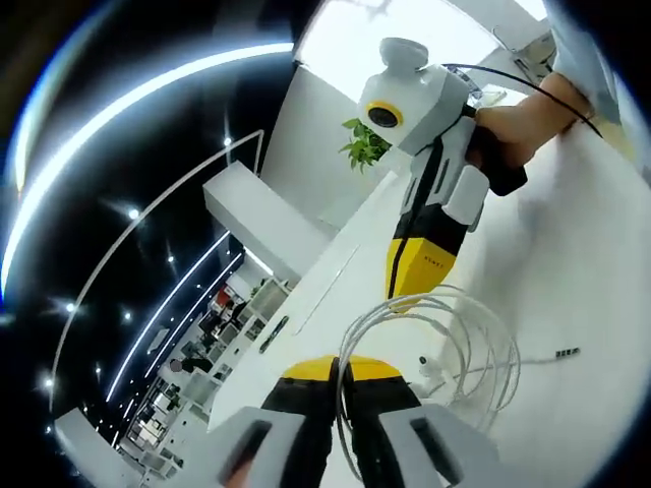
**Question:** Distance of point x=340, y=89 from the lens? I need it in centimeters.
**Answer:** 191 centimeters

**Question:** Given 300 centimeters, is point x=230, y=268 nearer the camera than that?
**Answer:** No

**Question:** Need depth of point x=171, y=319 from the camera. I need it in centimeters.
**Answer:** 395 centimeters

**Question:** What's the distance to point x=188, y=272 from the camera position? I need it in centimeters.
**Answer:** 383 centimeters

